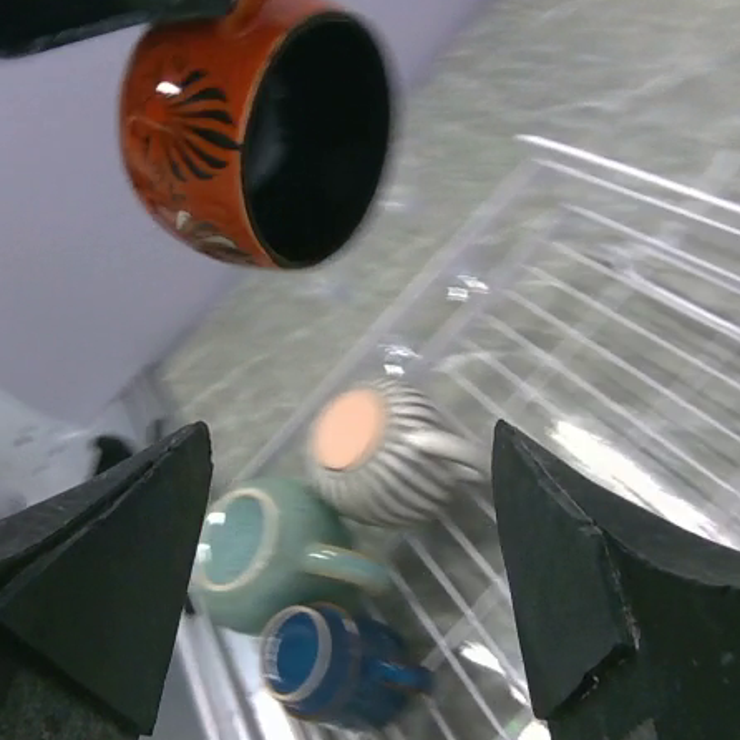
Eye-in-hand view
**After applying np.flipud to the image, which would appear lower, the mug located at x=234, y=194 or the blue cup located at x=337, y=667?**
The mug

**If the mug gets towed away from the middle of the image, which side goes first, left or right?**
Left

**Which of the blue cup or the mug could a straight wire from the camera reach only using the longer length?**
The blue cup

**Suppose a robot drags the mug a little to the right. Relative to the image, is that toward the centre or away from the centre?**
Toward the centre

